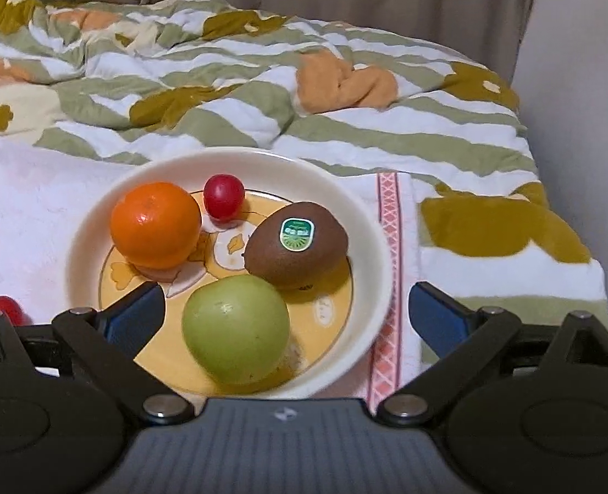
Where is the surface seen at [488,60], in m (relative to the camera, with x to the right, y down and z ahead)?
(0.632, -0.602, 1.176)

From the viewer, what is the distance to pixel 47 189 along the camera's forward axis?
0.987 feet

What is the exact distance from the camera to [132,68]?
0.769m

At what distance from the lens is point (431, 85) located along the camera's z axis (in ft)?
2.736

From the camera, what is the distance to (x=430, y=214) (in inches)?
19.26

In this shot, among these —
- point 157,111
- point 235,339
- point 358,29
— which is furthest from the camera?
point 358,29

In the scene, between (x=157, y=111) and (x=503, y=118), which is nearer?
(x=157, y=111)

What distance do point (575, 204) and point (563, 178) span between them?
0.286 feet

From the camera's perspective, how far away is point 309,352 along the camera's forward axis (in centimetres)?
22.9

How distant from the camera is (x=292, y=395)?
18.5cm

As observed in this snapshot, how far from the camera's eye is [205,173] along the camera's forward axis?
299 mm

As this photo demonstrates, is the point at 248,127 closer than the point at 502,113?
Yes

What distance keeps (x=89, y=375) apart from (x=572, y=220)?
93.8 cm

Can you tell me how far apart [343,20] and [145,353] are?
4.213ft

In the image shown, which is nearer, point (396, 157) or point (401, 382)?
point (401, 382)

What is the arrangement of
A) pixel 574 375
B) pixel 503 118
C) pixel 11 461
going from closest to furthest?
pixel 11 461 < pixel 574 375 < pixel 503 118

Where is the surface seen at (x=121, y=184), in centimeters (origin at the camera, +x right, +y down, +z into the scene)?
(-12.8, -4.1, 26.6)

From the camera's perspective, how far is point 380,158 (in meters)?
0.671

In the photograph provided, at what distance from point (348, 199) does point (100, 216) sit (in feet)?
0.553

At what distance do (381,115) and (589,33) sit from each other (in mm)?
536

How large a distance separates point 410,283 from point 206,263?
13.5 centimetres

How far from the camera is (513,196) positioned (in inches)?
19.53

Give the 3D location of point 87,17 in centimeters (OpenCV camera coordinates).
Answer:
(-60.3, -62.2, 89.3)
